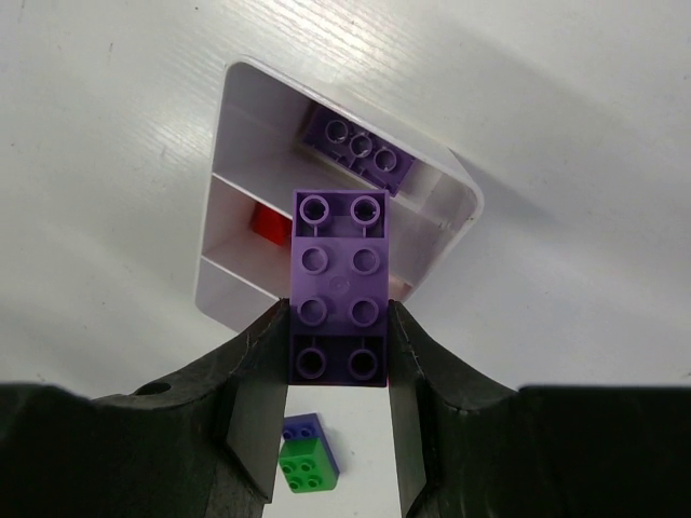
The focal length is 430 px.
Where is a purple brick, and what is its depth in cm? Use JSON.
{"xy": [370, 157], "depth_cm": 24.9}
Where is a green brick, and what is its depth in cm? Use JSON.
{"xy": [303, 459], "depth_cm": 32.5}
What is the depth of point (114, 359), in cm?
36.1
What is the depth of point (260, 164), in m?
0.20
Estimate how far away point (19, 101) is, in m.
0.30
